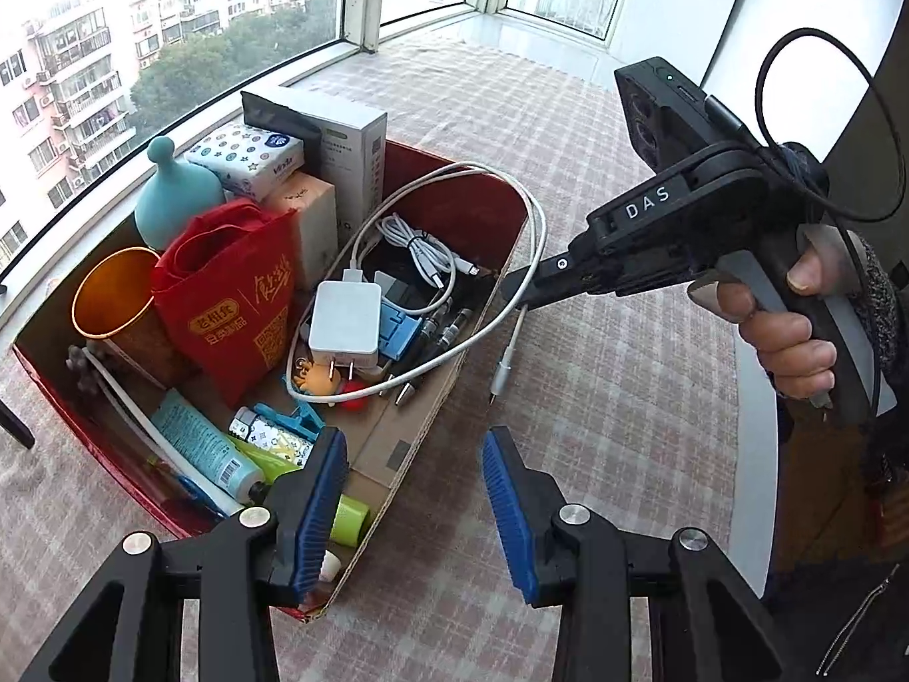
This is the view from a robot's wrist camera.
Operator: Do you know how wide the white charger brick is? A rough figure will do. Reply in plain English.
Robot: The white charger brick is roughly 4 centimetres across.
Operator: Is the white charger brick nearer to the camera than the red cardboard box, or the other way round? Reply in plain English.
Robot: Between the red cardboard box and the white charger brick, the one that comes first in depth is the white charger brick.
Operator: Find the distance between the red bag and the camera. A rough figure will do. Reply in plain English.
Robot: The distance from the camera to the red bag is 22 centimetres.
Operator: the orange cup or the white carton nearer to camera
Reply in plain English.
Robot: In the depth comparison of the orange cup and the white carton, the closer one is the orange cup.
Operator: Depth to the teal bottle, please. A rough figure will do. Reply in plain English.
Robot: The distance between the lens and the teal bottle is 20 centimetres.
